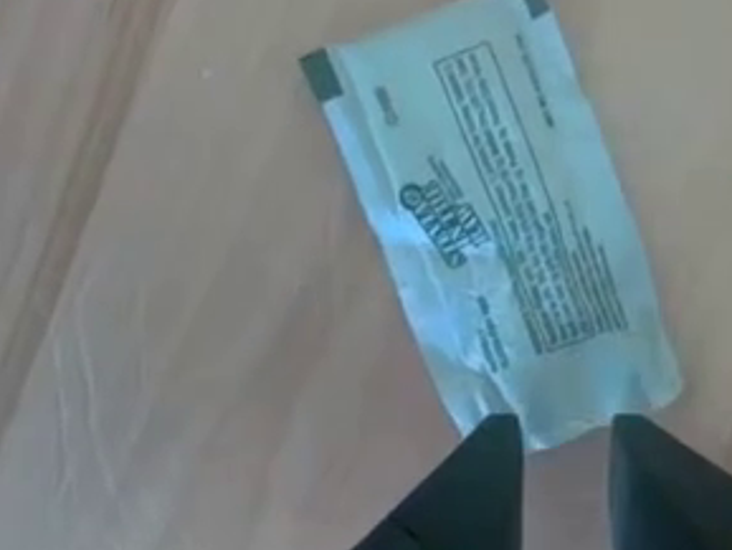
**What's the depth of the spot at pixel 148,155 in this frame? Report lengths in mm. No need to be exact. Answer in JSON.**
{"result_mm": 118}

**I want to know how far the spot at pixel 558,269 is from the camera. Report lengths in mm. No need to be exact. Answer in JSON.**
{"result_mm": 110}

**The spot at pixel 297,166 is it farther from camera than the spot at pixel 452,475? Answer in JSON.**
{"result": true}

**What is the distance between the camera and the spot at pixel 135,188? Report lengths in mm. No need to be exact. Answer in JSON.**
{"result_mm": 118}

